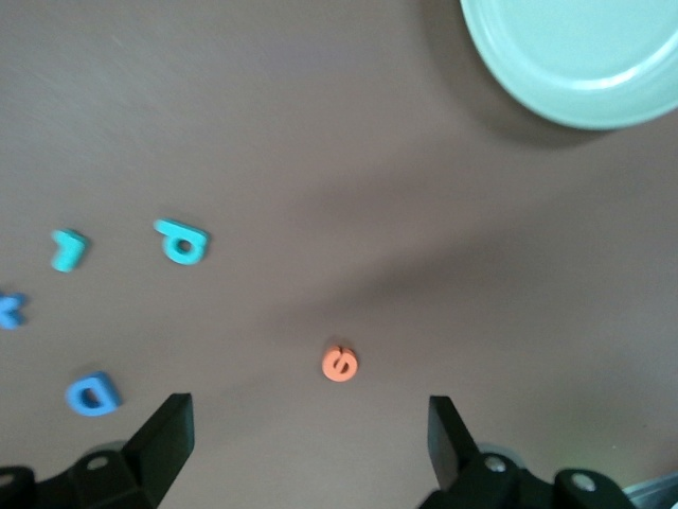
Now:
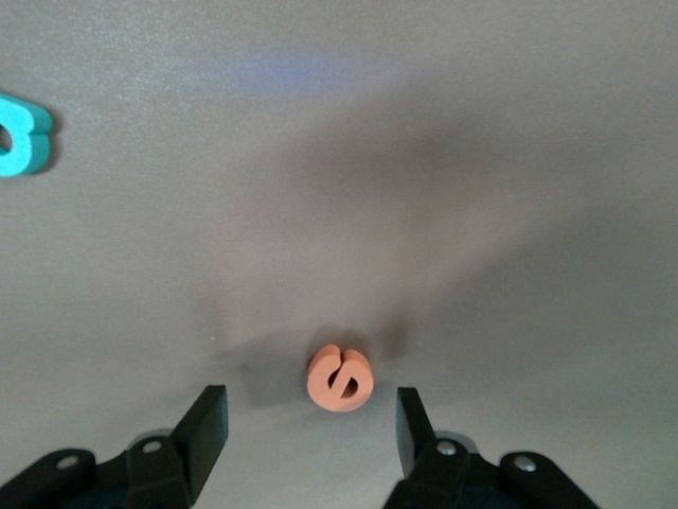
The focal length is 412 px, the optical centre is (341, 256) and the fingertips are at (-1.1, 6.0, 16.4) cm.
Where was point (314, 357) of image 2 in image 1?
[326, 352]
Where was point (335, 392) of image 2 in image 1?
[337, 370]
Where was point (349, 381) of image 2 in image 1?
[344, 364]
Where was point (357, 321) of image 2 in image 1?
[350, 331]
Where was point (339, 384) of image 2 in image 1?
[339, 366]
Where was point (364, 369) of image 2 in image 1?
[352, 358]
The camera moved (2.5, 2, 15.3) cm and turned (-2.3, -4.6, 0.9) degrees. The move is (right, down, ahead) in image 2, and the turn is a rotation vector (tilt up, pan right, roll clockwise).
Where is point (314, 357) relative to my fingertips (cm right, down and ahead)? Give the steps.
Same point in image 1: (326, 352)
Lens distortion: small
With the camera's turn undone = (326, 352) rotated by (2.3, 4.6, -0.9) degrees = (360, 335)
Disparity in x = 360 - 314 = 46 px
Pixels from centre = 360 - 341 = 19 px
Depth = (focal length * move right - pixels from centre * move ahead) / disparity = (412 * 2.5 - 19 * 15.3) / 46 = (1030 - 290.7) / 46 = 739.3 / 46 = 16.1 cm
Right of the camera = (x - centre x) * depth / focal length = (314 - 341) * 16.1 / 412 = -1.1 cm
Down from the camera = (y - centre y) * depth / focal length = (357 - 256) * 16.1 / 412 = 3.9 cm
From the fingertips = (right, down, depth) - fingertips = (-1.1, 3.9, 16.1) - (-1.1, 6.0, 16.4) = (0.0, -2.1, -0.3) cm
Between the fingers? no
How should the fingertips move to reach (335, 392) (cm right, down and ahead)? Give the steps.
Same point in image 1: (337, 370)
Lens distortion: small
With the camera's turn undone = (337, 370) rotated by (2.3, 4.6, -0.9) degrees = (372, 352)
Disparity in y = 352 - 392 = -40 px
Pixels from centre = 352 - 256 = 96 px
Depth = (focal length * move down - pixels from centre * move ahead) / disparity = (412 * 2 - 96 * 15.3) / (-40) = (824 - 1468.8) / (-40) = -644.8 / (-40) = 16.1 cm
Right of the camera = (x - centre x) * depth / focal length = (335 - 341) * 16.1 / 412 = -0.2 cm
Down from the camera = (y - centre y) * depth / focal length = (392 - 256) * 16.1 / 412 = 5.3 cm
From the fingertips = (right, down, depth) - fingertips = (-0.2, 5.3, 16.1) - (-1.1, 6.0, 16.4) = (0.9, -0.7, -0.3) cm
Between the fingers? yes
